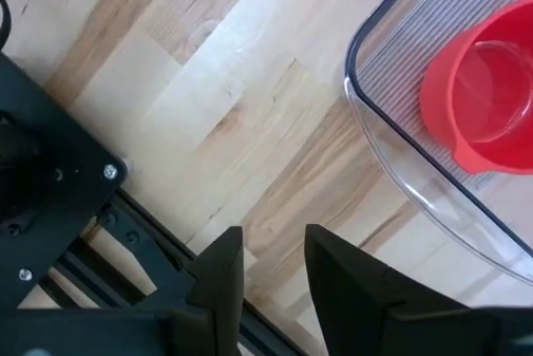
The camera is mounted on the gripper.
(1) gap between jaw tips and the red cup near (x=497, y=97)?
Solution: 0.195 meters
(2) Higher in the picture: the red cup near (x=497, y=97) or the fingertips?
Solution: the red cup near (x=497, y=97)
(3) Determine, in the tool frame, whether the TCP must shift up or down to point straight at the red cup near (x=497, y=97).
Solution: up
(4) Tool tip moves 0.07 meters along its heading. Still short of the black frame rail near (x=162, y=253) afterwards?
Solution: yes
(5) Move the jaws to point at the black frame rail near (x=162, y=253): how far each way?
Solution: left by 0.064 meters and down by 0.069 meters
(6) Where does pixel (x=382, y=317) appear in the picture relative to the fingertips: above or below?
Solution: below
